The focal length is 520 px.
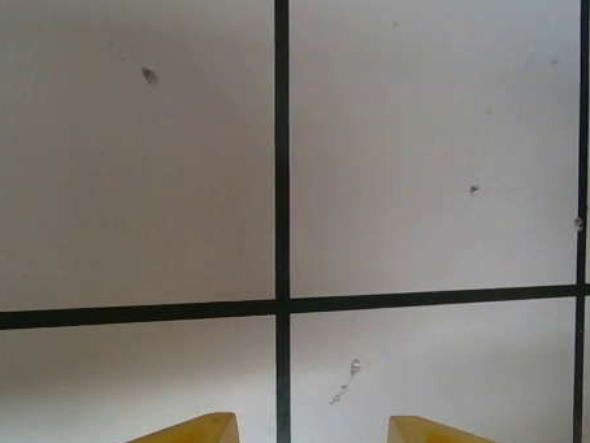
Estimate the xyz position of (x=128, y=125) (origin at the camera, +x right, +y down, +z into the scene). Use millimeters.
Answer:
(-39, -22, 121)

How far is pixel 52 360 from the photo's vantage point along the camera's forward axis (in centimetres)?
11.5

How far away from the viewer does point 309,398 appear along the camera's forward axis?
13.3 centimetres

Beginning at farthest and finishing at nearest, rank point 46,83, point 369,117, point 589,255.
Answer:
point 589,255, point 369,117, point 46,83

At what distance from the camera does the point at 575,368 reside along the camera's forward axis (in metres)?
0.161

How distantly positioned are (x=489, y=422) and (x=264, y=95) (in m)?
0.115

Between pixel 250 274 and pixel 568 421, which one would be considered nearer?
pixel 250 274

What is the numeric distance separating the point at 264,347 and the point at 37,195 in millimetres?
64

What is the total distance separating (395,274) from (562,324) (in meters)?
0.062

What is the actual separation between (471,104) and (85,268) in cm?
11.3

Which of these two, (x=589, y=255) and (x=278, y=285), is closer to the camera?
(x=278, y=285)

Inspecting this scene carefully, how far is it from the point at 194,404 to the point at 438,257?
7.8cm

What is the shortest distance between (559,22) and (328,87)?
0.081 meters

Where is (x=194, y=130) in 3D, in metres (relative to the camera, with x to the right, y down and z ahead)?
(-0.024, -0.022, 0.126)

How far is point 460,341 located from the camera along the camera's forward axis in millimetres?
148

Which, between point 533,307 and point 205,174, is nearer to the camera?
point 205,174

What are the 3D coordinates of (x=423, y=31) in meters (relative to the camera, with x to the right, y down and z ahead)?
(0.036, -0.053, 0.146)

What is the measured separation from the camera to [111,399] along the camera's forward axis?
0.389ft

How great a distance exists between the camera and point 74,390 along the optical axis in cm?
11.6

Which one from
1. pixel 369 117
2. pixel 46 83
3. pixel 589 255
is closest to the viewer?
pixel 46 83

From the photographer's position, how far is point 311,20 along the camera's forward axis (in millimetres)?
136

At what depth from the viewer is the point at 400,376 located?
142 millimetres

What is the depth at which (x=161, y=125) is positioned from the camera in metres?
0.124
